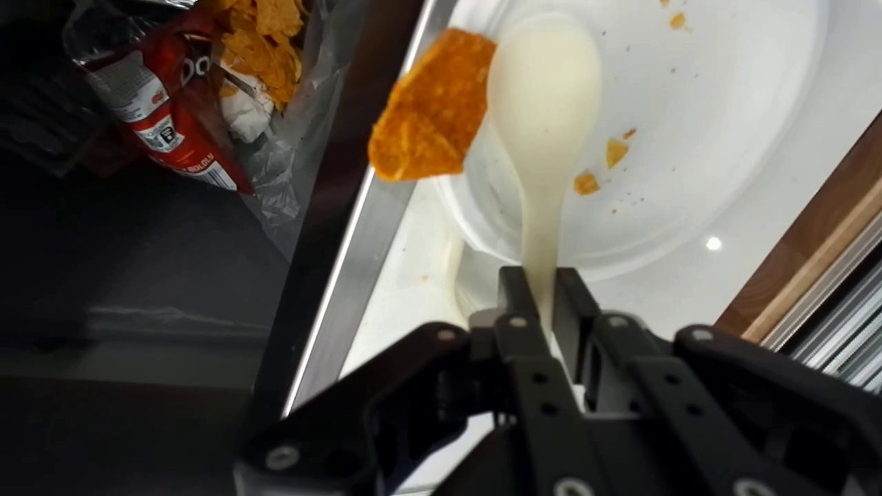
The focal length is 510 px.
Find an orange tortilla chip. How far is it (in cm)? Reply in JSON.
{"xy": [436, 107], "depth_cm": 16.5}
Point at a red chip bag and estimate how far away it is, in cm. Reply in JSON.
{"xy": [139, 47], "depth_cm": 33.7}
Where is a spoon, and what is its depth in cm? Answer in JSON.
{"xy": [543, 80], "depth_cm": 16.4}
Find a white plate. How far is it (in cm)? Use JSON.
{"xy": [705, 83], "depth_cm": 19.4}
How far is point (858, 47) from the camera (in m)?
0.207
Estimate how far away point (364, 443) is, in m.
0.088
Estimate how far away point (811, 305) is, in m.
0.369
